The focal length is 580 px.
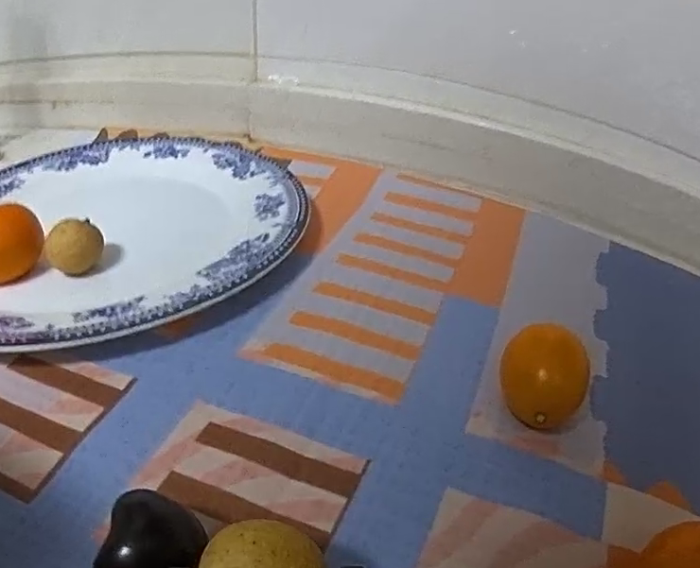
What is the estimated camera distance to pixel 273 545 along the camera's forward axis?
104 mm

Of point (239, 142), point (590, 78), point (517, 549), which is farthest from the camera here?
point (239, 142)

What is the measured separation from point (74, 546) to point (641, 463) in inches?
7.38

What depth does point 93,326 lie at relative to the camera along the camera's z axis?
0.644 ft

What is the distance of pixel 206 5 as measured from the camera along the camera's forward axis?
0.369m

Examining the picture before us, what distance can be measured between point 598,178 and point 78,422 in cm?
30.5

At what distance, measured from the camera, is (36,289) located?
0.233 meters

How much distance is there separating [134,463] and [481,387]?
0.122 m

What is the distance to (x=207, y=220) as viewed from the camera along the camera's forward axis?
287 mm

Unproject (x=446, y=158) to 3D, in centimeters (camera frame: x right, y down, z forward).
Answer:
(6.1, -8.0, 35.8)

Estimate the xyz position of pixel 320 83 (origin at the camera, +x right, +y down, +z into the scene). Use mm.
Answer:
(-16, -136, 376)

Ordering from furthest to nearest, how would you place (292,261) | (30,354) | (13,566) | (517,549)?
(292,261)
(30,354)
(517,549)
(13,566)

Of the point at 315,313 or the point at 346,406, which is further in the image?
the point at 315,313

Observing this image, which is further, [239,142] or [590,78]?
[239,142]

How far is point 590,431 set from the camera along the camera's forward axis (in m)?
0.193

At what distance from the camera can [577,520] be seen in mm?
159

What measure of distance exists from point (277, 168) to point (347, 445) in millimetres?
192

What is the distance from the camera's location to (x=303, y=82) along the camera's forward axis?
380mm

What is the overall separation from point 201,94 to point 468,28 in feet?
0.612

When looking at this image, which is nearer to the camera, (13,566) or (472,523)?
(13,566)

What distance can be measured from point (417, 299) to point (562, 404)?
0.278 feet

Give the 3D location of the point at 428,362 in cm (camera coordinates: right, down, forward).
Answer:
(2.9, 2.8, 21.3)

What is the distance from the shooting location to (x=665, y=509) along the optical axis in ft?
0.543
